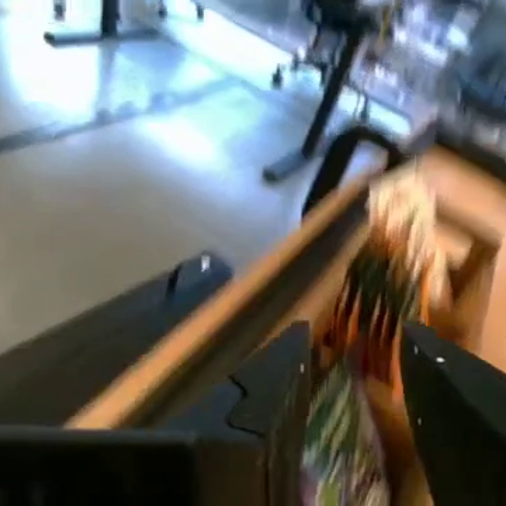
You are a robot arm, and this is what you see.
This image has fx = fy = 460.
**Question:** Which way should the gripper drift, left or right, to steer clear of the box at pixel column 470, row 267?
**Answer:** Left

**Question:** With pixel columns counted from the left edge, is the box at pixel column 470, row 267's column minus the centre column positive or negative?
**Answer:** Positive

